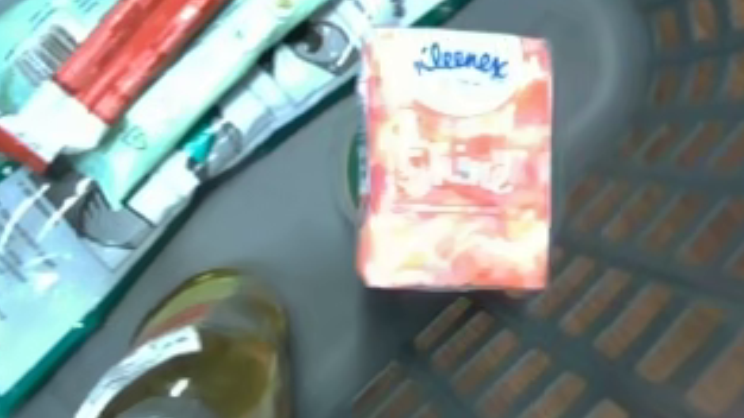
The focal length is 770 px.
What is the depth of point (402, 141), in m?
0.21
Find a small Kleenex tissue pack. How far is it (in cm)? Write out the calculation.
Pixel: (455, 160)
Opposite edges: (454, 290), (458, 31)
Size in the image = √((458 − 454)² + (290 − 31)²) = 259 px
Real size ≈ 7.2 cm
Distance from the camera = focal length × real size / size in the image = 770 × 7.2 / 259 = 21.4 cm
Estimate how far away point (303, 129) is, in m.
0.32
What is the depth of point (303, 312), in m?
0.31
